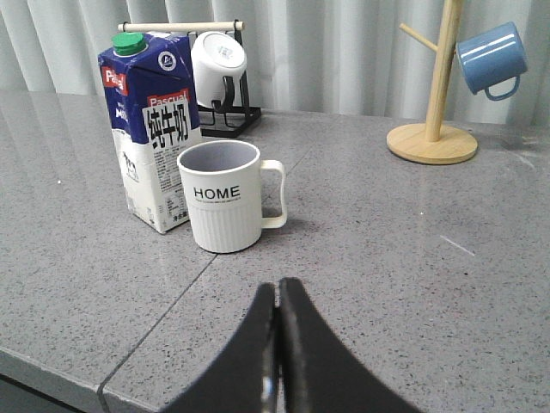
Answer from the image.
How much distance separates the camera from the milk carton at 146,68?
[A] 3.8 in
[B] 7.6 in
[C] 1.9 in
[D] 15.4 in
D
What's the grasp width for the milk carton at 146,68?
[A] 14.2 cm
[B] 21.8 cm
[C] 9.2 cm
C
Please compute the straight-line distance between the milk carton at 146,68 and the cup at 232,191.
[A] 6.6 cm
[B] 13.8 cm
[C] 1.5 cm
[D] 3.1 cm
B
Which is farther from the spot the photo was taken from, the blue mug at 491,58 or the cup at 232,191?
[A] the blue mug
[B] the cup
A
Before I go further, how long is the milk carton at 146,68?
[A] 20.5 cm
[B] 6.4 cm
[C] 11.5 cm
A
